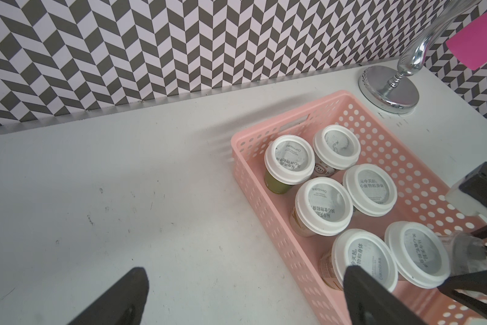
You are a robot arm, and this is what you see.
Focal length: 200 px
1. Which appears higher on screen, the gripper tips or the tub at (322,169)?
the tub at (322,169)
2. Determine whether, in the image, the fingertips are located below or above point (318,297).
above
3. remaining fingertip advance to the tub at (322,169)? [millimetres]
220 millimetres
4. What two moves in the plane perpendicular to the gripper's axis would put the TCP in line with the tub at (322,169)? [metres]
right: 0.142 metres, then down: 0.082 metres
